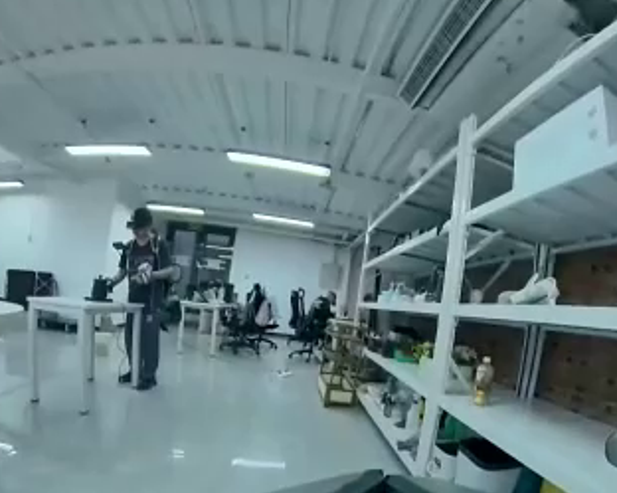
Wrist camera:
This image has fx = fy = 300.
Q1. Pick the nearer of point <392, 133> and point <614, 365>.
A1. point <614, 365>

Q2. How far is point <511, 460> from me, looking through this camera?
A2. 73.3 centimeters

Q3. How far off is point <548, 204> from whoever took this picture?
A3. 87.5 centimeters

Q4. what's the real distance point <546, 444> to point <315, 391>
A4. 266.7 centimeters

